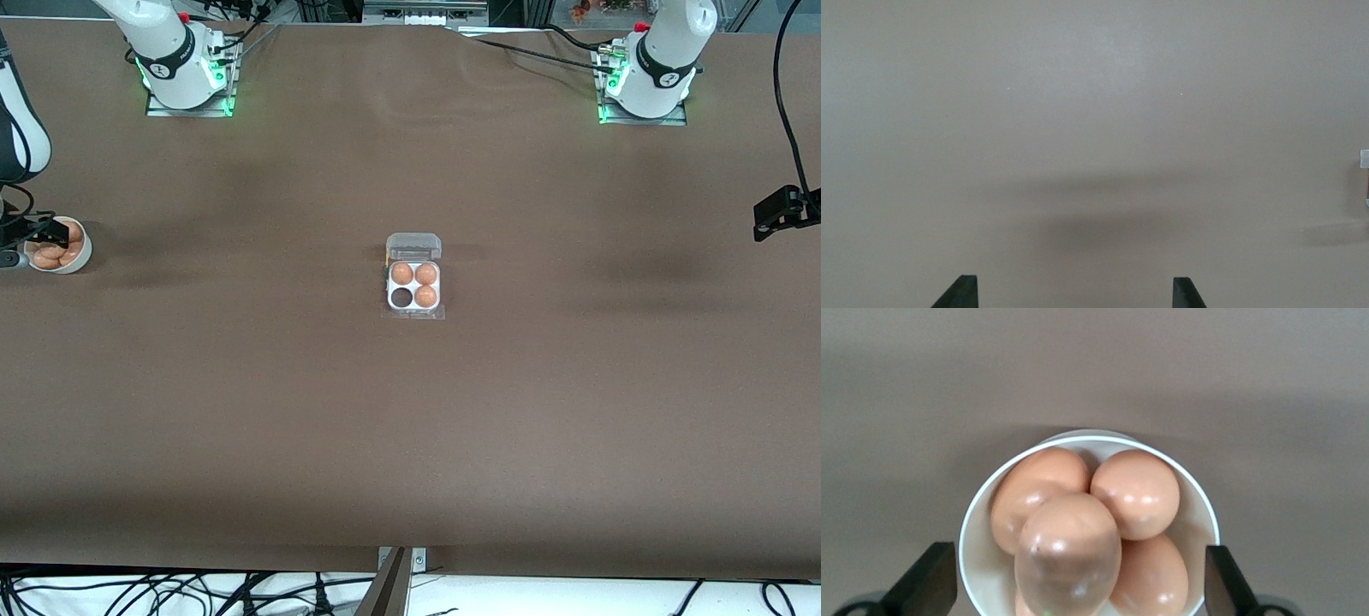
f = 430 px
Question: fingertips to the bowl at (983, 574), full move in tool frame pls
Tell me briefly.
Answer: 51 mm left, 30 mm down and 40 mm forward, gripper frame.

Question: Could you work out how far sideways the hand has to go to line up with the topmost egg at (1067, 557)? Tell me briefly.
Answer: Roughly 6 mm left for the topmost egg at (1067, 557).

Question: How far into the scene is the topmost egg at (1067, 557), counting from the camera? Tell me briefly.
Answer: The topmost egg at (1067, 557) sits about 162 mm away.

